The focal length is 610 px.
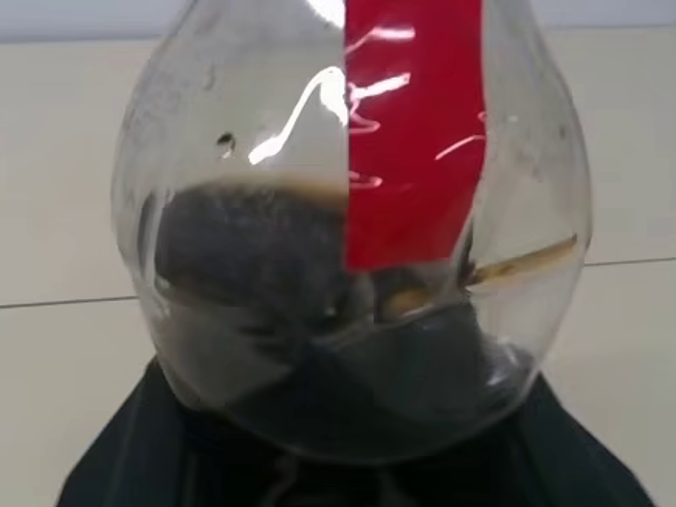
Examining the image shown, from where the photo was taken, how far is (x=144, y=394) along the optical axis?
0.069m

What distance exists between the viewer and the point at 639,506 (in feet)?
0.225

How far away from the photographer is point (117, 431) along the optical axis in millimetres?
65

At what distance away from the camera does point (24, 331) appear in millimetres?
204

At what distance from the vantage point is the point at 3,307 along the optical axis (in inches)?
8.45

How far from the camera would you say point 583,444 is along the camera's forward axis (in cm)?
7.1

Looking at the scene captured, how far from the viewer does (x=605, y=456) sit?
7.1cm
